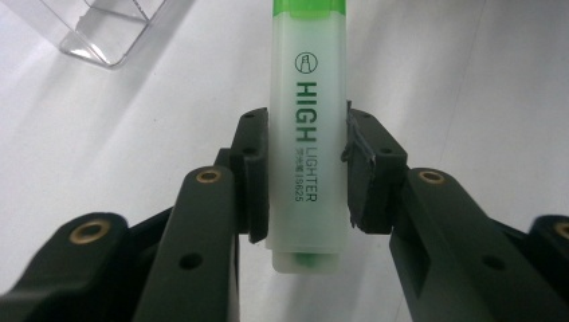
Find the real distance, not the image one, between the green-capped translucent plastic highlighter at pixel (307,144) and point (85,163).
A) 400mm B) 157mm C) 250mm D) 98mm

B)

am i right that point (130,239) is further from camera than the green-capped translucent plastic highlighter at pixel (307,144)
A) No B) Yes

A)

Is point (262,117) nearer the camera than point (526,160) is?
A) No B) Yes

B)

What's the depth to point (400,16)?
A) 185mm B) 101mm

A)

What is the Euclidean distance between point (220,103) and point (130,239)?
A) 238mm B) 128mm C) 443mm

B)

